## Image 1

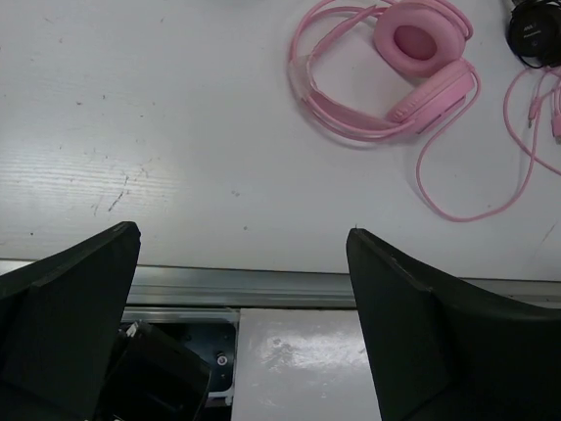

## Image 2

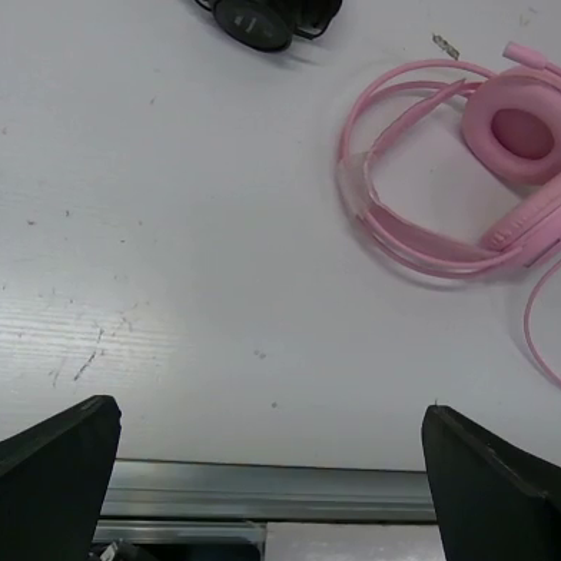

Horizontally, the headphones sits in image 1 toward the right.
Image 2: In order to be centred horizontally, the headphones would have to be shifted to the left.
